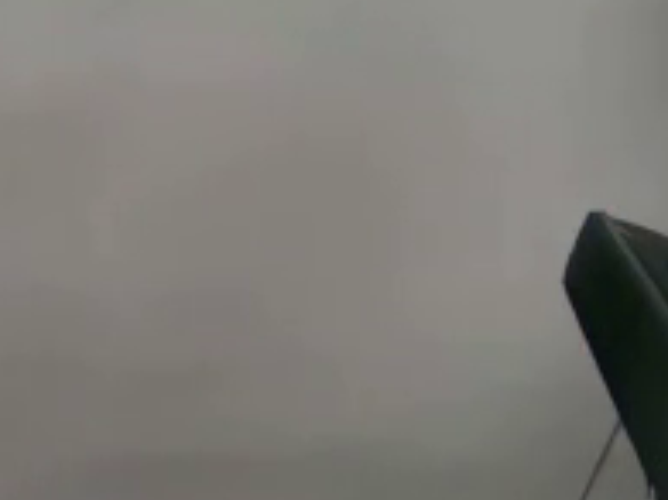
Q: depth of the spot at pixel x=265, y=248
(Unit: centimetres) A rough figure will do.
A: 52 centimetres
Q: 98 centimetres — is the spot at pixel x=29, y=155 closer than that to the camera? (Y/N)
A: Y
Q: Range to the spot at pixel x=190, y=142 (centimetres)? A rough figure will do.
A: 47 centimetres
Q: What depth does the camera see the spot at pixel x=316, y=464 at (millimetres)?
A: 633 millimetres
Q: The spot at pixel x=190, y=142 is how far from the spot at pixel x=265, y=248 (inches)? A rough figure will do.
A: 3 inches
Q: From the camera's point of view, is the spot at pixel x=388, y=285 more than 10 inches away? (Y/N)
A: Y
